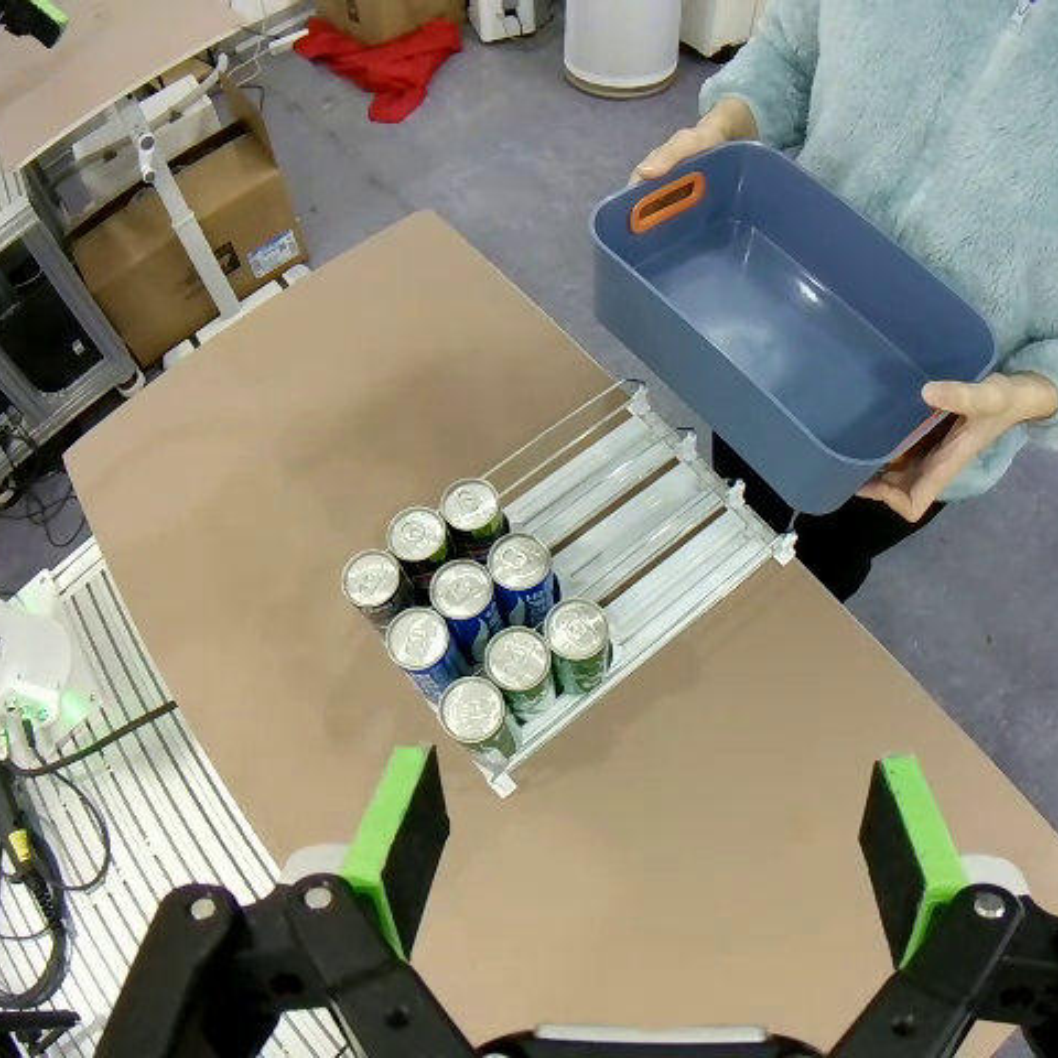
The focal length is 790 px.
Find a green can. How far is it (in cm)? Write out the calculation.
Pixel: (578, 627)
Edge pixels: (552, 651), (608, 640)
Apparent size = √((608 − 552)² + (651 − 640)²) = 57 px
True size ≈ 4.5 cm
Distance = focal length × true size / apparent size = 790 × 4.5 / 57 = 62.4 cm
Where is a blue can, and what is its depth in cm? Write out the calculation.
Pixel: (519, 563)
Edge pixels: (495, 588), (552, 573)
Apparent size = √((552 − 495)² + (588 − 573)²) = 59 px
True size ≈ 4.8 cm
Distance = focal length × true size / apparent size = 790 × 4.8 / 59 = 64.3 cm
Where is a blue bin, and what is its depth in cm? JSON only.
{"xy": [768, 303], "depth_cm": 66.6}
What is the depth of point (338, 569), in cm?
78.0
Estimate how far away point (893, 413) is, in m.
0.62
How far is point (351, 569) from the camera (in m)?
0.65
